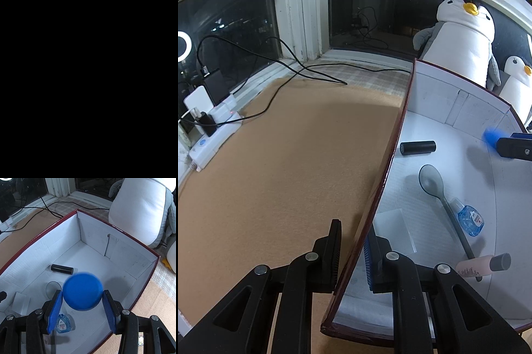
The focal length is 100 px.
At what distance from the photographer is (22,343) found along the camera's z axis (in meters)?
0.146

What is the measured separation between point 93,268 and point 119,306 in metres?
0.159

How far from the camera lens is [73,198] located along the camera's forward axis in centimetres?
42.4

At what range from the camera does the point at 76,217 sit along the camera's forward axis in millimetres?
204

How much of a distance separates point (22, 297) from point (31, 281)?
49mm

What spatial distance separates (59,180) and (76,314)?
1.857 ft

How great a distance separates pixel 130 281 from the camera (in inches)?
8.76

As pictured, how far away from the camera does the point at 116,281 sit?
22.4 cm

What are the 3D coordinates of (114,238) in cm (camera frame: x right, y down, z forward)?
(5.2, -5.3, 18.4)

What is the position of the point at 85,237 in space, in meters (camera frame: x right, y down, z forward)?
(-0.006, -0.073, 0.256)

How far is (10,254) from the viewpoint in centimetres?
26.6

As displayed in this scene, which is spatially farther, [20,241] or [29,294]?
[20,241]

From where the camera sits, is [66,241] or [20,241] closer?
[66,241]

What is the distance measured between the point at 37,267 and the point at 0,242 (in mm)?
285

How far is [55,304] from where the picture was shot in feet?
0.285

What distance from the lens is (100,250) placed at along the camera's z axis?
9.84 inches

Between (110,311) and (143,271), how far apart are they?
5.68 inches

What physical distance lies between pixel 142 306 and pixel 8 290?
0.300m

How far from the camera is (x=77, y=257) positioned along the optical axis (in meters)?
0.255

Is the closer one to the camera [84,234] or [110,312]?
[110,312]

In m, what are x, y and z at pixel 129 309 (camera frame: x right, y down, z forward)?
(0.048, 0.049, 0.102)

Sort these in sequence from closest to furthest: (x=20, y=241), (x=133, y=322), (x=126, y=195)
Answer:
(x=133, y=322), (x=126, y=195), (x=20, y=241)

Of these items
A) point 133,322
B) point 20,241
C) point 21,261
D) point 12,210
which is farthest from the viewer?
point 12,210
